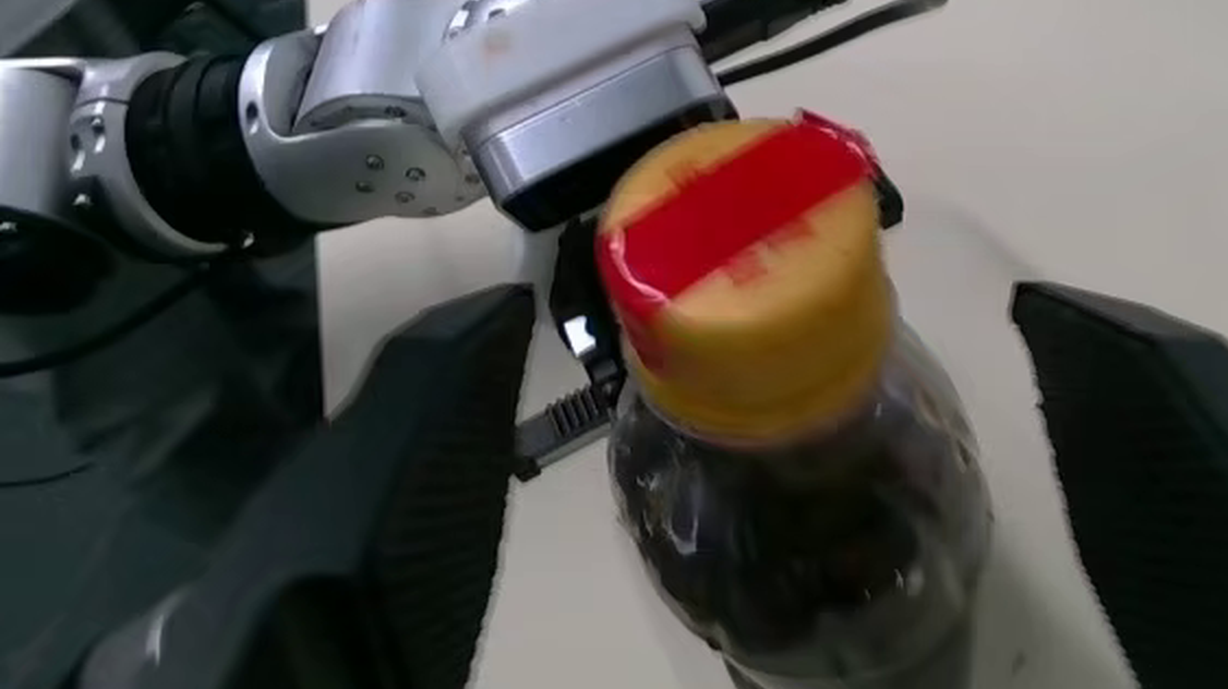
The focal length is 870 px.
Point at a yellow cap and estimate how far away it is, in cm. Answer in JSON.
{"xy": [738, 245], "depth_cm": 8.3}
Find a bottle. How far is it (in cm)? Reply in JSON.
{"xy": [801, 496], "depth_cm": 10.1}
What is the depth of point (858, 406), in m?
0.087
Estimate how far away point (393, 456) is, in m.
0.066
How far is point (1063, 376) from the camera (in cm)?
9.1
